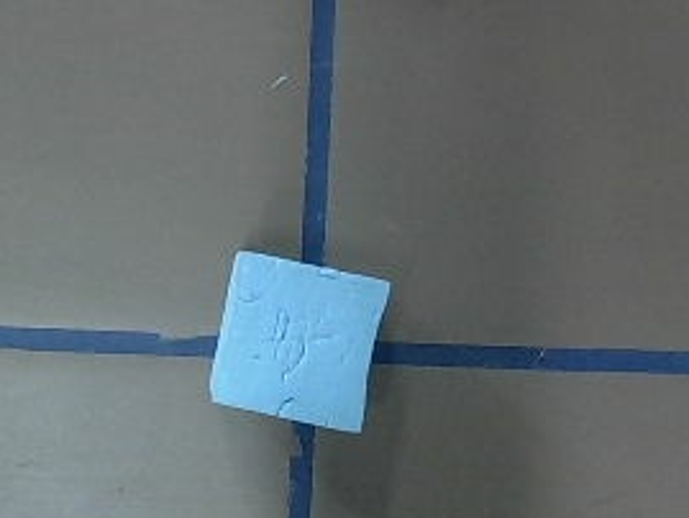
Operator: How far is the surface at [354, 144] from me, looking through this camera?
Robot: 517 mm.
Operator: How far is the surface at [610, 396] from me, looking through this camera?
Robot: 528 mm.
Operator: How far is the surface at [93, 208] from me, looking through this camera?
Robot: 506 mm.
Operator: How far is the surface at [106, 101] from me, looking through this camera?
Robot: 507 mm.
Operator: How far is the surface at [283, 57] from me, looking through this camera?
Robot: 514 mm.
Operator: How far is the surface at [603, 188] from me, looking through this camera?
Robot: 527 mm.
Operator: Camera-to-surface at [218, 67] range?
Robot: 511 mm.
